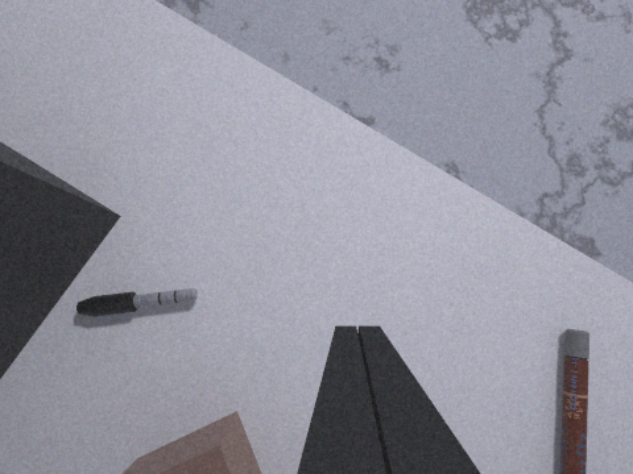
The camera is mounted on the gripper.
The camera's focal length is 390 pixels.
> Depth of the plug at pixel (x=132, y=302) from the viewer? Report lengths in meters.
0.194 m
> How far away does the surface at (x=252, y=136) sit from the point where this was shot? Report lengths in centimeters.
21.7 cm
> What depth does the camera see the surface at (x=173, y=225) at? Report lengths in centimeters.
20.8 cm
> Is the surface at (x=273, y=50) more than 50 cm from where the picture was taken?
no
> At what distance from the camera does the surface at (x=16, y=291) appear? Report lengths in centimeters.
16.7 cm
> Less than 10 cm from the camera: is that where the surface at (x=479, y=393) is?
no
